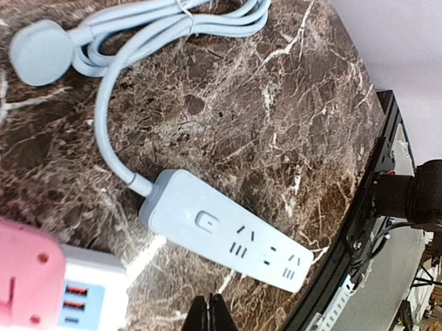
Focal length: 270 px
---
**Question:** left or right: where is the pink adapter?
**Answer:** left

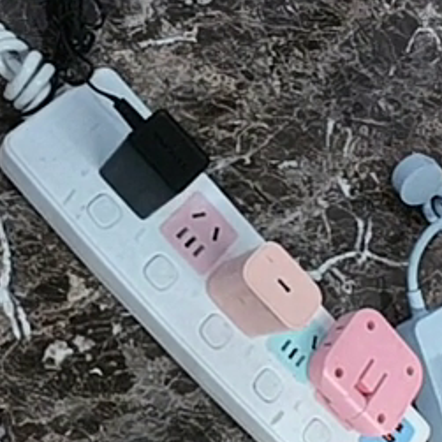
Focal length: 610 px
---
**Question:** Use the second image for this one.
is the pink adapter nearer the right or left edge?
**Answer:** right

